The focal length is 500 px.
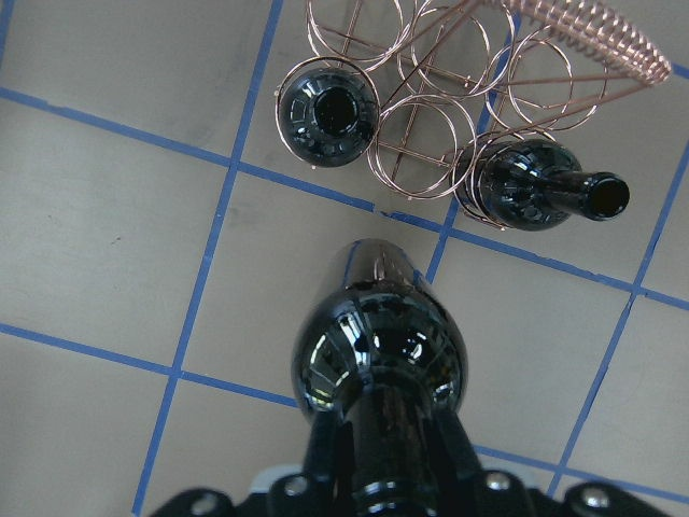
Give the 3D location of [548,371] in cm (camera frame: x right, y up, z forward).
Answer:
(23.4, -13.7, 58.8)

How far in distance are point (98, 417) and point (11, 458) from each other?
0.367ft

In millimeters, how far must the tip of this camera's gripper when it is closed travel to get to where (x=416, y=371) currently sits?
27

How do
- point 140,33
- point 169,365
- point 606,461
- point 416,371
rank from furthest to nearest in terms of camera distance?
point 606,461 → point 169,365 → point 140,33 → point 416,371

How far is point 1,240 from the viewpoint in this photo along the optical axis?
1.687 ft

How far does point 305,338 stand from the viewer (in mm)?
200

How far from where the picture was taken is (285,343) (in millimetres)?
557

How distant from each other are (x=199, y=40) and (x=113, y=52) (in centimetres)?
8.5

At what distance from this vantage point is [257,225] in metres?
0.531

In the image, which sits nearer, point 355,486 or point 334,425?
point 355,486

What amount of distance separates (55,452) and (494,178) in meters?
0.558

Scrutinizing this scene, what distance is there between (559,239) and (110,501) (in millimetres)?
598

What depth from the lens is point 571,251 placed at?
563 mm

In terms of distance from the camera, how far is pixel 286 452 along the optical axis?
22.92 inches

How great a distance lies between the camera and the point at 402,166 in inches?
20.86

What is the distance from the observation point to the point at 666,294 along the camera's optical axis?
1.910ft

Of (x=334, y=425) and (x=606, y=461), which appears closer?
(x=334, y=425)

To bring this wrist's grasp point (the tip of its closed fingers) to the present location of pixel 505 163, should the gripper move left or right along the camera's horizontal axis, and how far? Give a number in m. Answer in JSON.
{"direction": "right", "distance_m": 0.110}

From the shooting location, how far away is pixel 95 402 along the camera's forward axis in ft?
1.817

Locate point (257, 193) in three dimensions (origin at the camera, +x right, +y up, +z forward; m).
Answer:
(-0.098, 0.065, 0.525)

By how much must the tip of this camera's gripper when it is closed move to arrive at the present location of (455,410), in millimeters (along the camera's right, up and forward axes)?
(29, 0, 31)

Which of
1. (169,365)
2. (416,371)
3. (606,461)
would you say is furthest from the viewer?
(606,461)

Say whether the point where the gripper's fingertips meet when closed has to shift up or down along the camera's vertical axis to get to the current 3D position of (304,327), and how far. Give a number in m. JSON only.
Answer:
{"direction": "up", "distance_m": 0.030}

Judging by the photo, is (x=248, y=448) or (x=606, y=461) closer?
(x=248, y=448)

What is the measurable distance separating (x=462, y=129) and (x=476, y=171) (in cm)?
12.3

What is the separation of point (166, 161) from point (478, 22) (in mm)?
350

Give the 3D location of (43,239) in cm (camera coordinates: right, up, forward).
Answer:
(-32.0, 1.6, 51.7)
